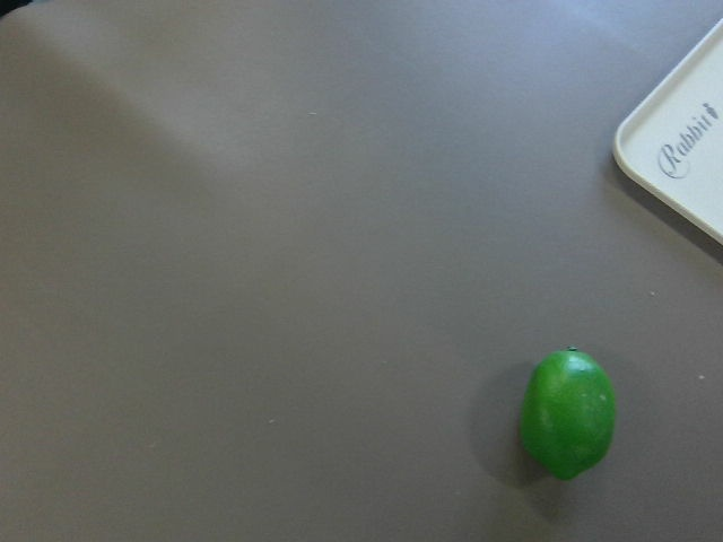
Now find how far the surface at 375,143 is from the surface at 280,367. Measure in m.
The distance is about 0.186 meters.
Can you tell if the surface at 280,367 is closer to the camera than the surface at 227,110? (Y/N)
Y
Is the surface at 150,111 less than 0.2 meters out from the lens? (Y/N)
N
